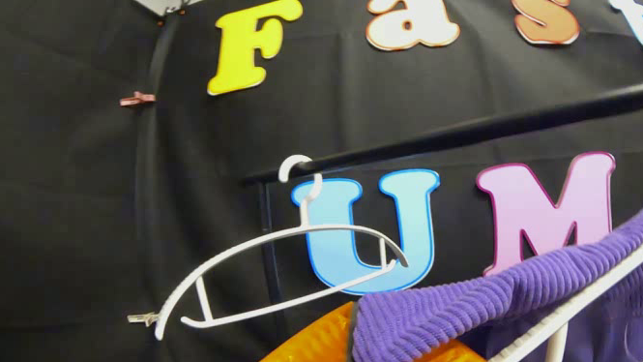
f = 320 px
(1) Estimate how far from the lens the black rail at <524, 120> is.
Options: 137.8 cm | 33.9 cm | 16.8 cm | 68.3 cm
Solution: 16.8 cm
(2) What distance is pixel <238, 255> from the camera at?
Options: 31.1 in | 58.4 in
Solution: 31.1 in
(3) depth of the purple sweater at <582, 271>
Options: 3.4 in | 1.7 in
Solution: 3.4 in
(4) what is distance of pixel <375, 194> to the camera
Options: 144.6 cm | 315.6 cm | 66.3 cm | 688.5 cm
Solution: 66.3 cm
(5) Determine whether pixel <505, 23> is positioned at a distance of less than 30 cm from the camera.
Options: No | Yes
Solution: No
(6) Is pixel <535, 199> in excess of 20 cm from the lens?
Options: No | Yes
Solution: Yes
